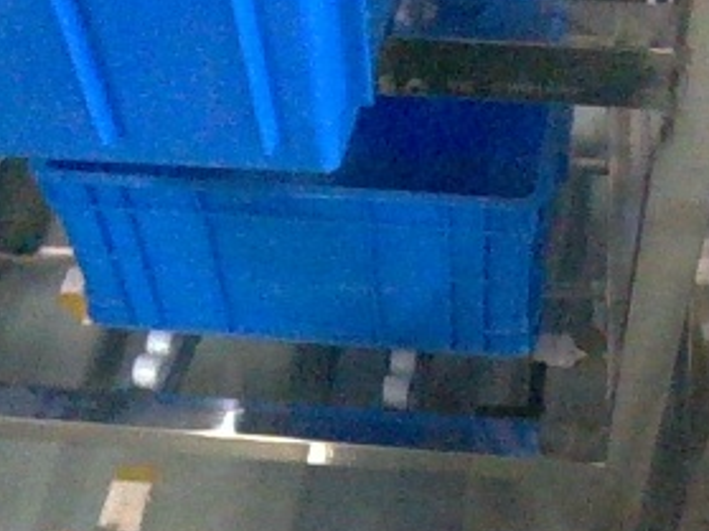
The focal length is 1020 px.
Query: Is the point at 13,69 at a shallower depth than the point at 148,527?
Result: yes
Query: Find the distance between the point at 174,201 and the camera. (in cm) Answer in a sentence.
Result: Looking through the camera, the point at 174,201 is about 85.7 centimeters away.
Query: How far is the point at 555,450 from me, looking through this camera? (in cm) Answer in a sentence.
Result: The point at 555,450 lies at roughly 82.7 centimeters from the camera.
Query: Is the point at 184,262 less than 50 centimeters out from the lens?
Result: no
Query: Give me the depth of the point at 194,268. (in cm) Answer in a sentence.
Result: Measured from the camera, the point at 194,268 is 89.9 centimeters away.
Query: the depth at the point at 547,156? (in cm) Answer in a sentence.
Result: The camera is separated from the point at 547,156 by 83.5 centimeters.
Query: Measure the point at 555,450 to the point at 174,201, straight line. (in cm) Answer in a sentence.
Result: From the point at 555,450 to the point at 174,201 it is 37.0 centimeters.
